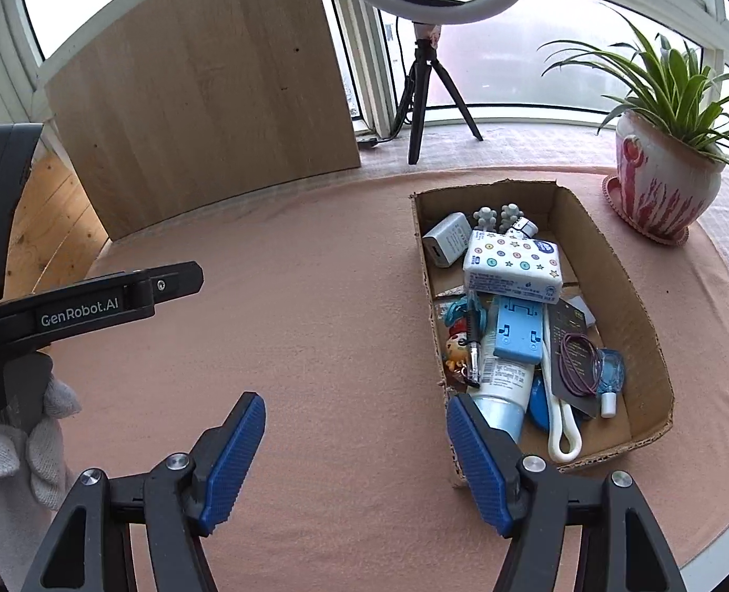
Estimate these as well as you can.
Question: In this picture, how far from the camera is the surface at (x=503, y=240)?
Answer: 24.2 centimeters

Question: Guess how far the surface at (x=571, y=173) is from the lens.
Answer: 39.5 centimeters

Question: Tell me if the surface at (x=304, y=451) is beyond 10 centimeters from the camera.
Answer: yes

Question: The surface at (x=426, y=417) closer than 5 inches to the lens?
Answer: no

